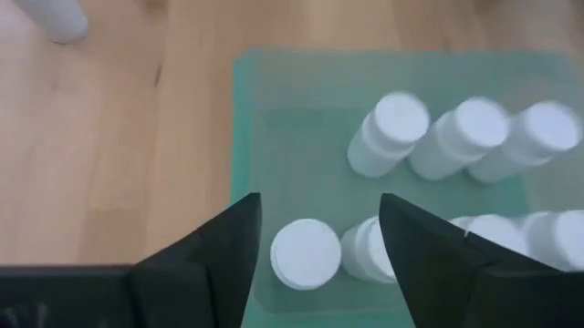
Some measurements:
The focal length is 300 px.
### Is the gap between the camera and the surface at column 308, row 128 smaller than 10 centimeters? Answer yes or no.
no

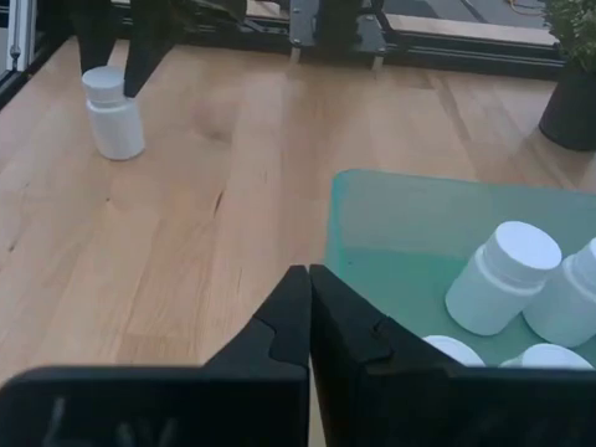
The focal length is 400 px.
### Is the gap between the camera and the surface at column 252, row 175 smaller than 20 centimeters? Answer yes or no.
no

